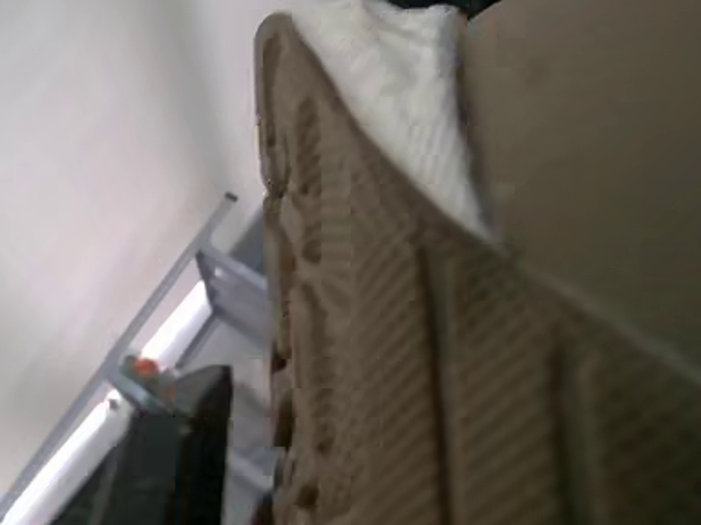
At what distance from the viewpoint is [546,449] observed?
0.063 m

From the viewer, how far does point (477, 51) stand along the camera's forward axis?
0.277 feet

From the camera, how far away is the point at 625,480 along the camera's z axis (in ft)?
0.204

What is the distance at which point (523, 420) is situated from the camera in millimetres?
64

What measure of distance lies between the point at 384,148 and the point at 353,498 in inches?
1.32

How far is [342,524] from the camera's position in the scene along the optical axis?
2.75 inches

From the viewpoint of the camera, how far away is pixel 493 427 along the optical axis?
6.5 cm

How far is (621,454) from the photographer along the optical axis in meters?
0.062

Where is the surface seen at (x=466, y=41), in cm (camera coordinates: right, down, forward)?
(1.3, -2.5, 8.5)

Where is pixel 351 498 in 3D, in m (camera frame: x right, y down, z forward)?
(0.000, 0.023, 0.069)

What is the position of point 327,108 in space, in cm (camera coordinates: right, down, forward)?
(-0.2, -1.5, 7.2)

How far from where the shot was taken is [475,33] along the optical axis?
0.285ft

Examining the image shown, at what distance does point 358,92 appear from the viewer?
72 mm
